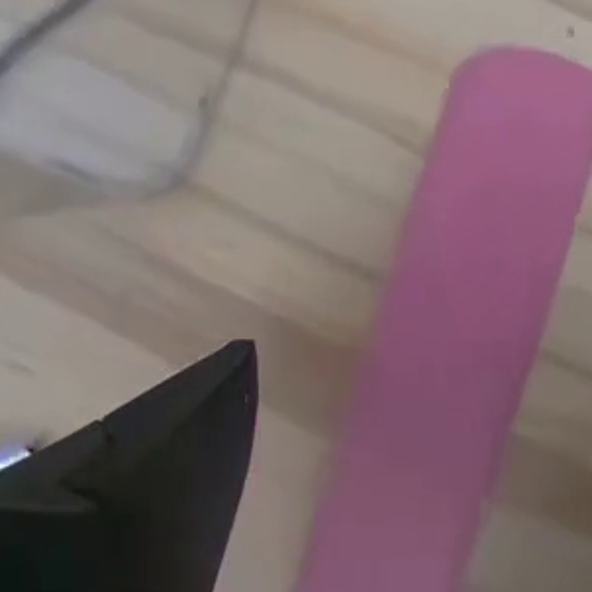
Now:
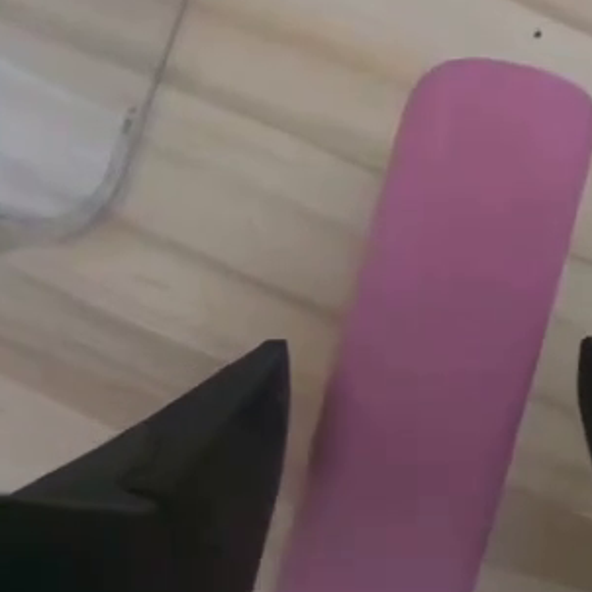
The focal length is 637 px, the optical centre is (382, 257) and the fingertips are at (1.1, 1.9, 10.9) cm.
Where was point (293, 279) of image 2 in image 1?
[343, 246]
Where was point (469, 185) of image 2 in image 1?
[497, 158]
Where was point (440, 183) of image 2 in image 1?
[473, 156]
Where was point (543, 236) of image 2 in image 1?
[559, 204]
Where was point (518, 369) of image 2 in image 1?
[525, 337]
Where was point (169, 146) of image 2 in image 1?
[240, 122]
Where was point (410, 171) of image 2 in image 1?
[446, 152]
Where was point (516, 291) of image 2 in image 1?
[528, 265]
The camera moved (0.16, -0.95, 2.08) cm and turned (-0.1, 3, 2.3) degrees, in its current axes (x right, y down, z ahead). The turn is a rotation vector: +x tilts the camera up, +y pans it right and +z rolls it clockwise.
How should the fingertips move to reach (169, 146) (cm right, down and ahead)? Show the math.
Match in image 1: (240, 122)
Lens distortion: small
Without the rotation = (240, 122) rotated by (0.1, -3, -2.3) degrees = (199, 126)
Parallax in x = 199 − 169 = 30 px
Pixels from centre = 199 − 382 = -183 px
Depth = (focal length × move right − pixels from centre × move ahead) ÷ parallax = (637 × 0.16 − (-183) × 2.08) ÷ 30 = (101.92 − (-380.64)) ÷ 30 = 482.56 ÷ 30 = 16.1 cm
Right of the camera = (x − centre x) × depth ÷ focal length = (169 − 382) × 16.1 ÷ 637 = -5.4 cm
Down from the camera = (y − centre y) × depth ÷ focal length = (146 − 257) × 16.1 ÷ 637 = -2.8 cm
From the fingertips = (right, down, depth) − fingertips = (-5.4, -2.8, 16.1) − (1.1, 1.9, 10.9) = (-6.5, -4.7, 5.2) cm
Would closing now pinch that exact spot? no
